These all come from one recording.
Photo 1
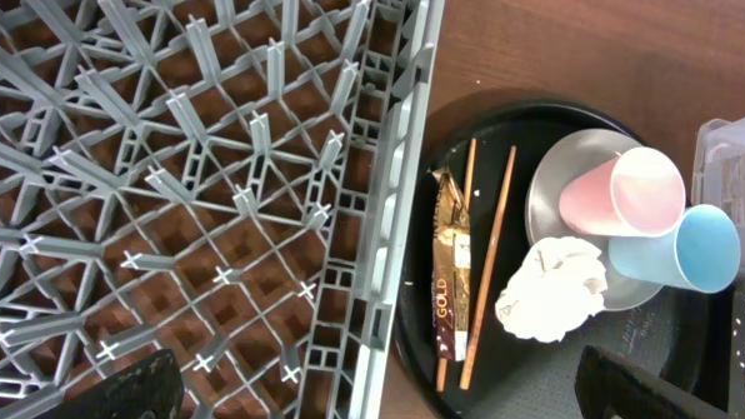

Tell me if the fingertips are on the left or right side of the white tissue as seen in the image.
left
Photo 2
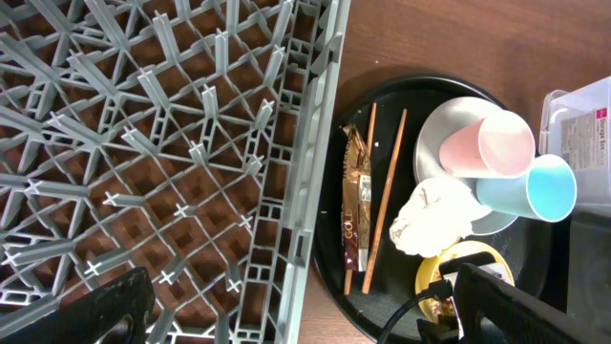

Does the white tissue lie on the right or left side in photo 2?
right
